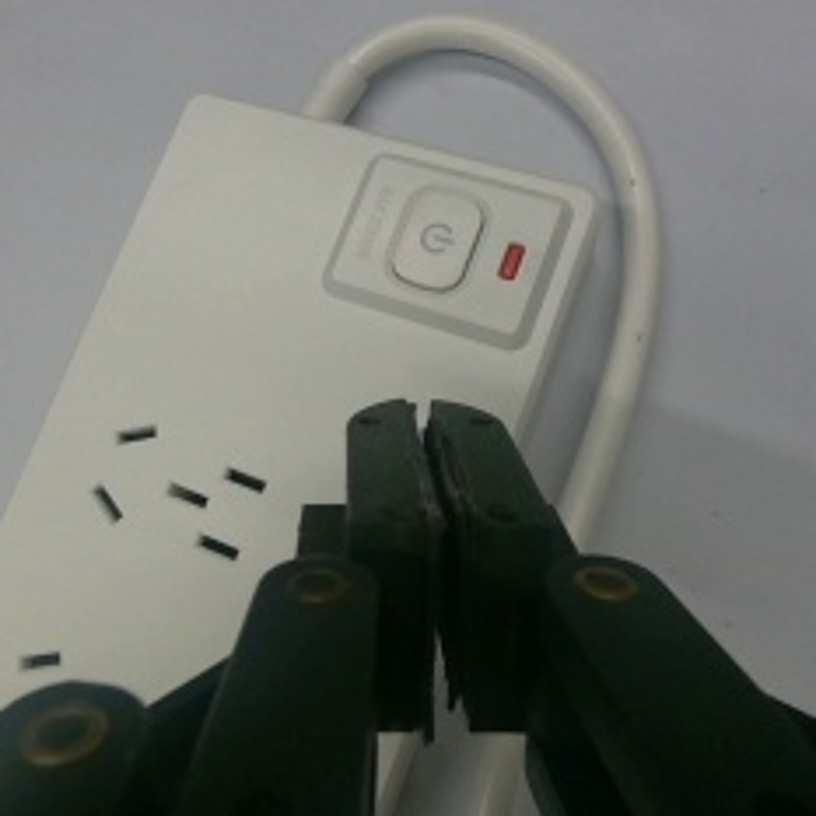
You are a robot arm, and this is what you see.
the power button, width approx. 1.2 centimeters
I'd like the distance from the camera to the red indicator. approx. 13.0 centimeters
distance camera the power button approx. 13.3 centimeters
